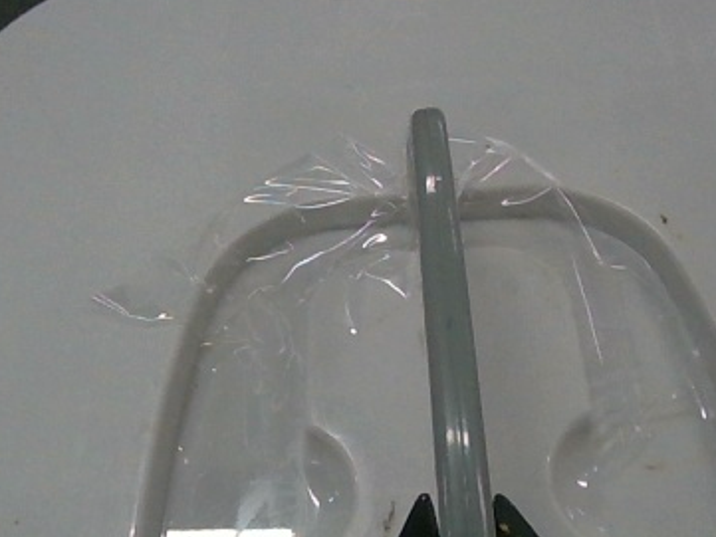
- how far away is the thin grey handle located at (439, 351) from the camera in this shot
I need it in centimetres.
- 8.7cm
- What's the camera depth reading for the lid located at (38, 252) in centimetres?
- 17.2cm
- How far off is pixel (429, 228) from whoever took this picture in centimetres?
- 9.4cm
- So how far away from us is pixel (151, 405) in this picture in centimetres?
- 14.4cm
- Camera-to-pixel (572, 260) range in centimetres?
- 15.6cm
